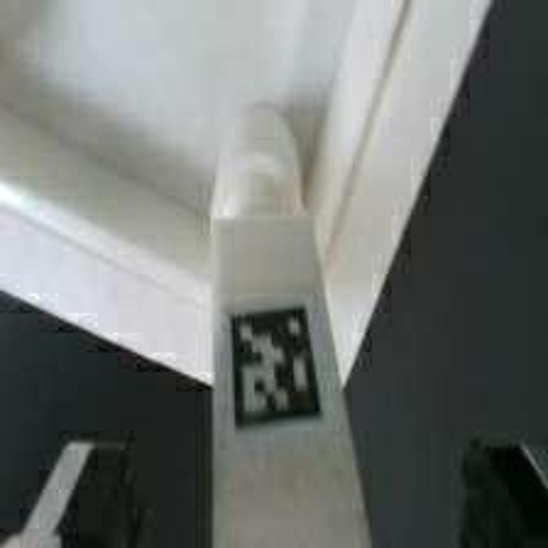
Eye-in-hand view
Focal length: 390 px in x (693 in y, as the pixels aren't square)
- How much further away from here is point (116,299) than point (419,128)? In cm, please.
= 2.2
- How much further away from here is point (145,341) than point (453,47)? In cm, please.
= 3.6
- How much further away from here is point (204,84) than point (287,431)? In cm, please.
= 6.2
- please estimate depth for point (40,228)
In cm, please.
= 14.0
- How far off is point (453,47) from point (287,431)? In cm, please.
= 8.5
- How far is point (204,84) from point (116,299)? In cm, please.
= 5.8
